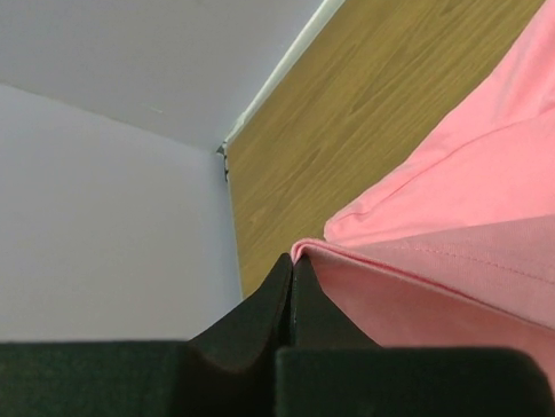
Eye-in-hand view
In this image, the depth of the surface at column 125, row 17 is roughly 54cm.
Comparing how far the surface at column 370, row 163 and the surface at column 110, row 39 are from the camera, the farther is the surface at column 110, row 39.
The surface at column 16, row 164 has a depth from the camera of 53cm.
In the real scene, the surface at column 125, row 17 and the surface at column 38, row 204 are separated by 24cm, point to point.
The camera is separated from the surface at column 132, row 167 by 62cm.
